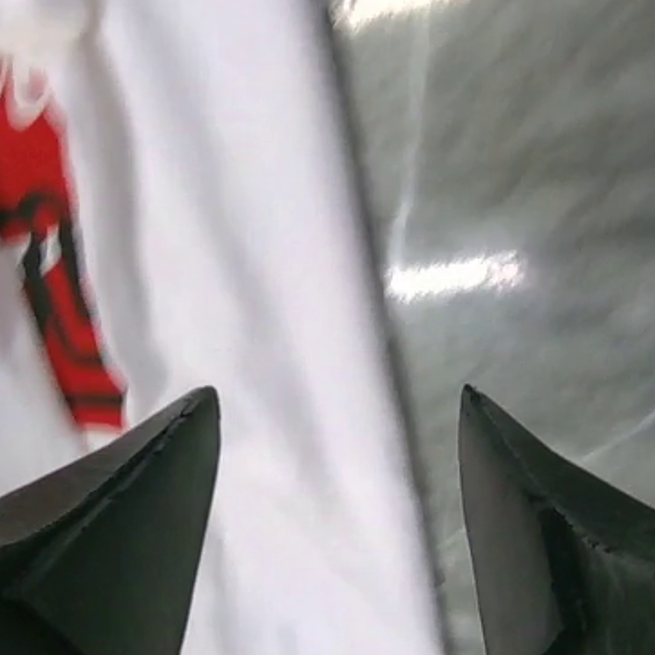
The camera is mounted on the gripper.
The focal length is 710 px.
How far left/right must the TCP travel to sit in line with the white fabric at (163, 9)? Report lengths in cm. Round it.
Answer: 5 centimetres left
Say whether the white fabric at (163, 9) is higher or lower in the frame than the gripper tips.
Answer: higher
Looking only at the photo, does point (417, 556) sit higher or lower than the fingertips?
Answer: lower
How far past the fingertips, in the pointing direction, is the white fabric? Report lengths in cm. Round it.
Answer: around 11 centimetres
